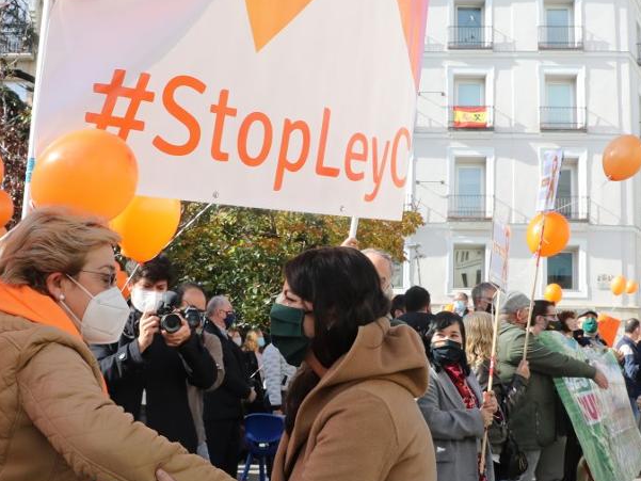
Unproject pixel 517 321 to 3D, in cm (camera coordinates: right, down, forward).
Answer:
(147, 61, 645)

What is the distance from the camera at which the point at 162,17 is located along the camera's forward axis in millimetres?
3170

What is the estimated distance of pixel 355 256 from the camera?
2187 millimetres

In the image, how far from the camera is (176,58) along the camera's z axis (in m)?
3.19

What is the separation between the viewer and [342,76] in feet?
12.8

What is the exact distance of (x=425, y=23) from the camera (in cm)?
483

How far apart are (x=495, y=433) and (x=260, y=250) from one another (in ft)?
44.8

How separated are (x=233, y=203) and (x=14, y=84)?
23.8 metres

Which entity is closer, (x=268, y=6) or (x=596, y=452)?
(x=268, y=6)

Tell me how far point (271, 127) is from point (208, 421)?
2.52m

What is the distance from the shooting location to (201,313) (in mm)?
4383

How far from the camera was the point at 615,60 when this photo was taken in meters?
35.1

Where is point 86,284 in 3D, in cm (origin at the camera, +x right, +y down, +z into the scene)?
(-61, 12, 228)

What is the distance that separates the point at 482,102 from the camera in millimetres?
35132

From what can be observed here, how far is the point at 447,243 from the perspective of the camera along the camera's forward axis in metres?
33.7

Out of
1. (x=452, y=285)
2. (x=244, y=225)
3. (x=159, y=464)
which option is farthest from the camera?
(x=452, y=285)

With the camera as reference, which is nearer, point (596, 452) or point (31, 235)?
point (31, 235)

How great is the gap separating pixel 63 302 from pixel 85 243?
164 millimetres

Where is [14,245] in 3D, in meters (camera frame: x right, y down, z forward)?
(-0.78, 0.01, 2.22)

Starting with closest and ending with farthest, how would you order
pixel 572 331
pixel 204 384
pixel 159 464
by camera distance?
pixel 159 464 < pixel 204 384 < pixel 572 331

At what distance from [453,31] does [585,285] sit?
11503mm

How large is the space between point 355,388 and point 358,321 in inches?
7.9

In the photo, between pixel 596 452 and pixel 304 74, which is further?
pixel 596 452
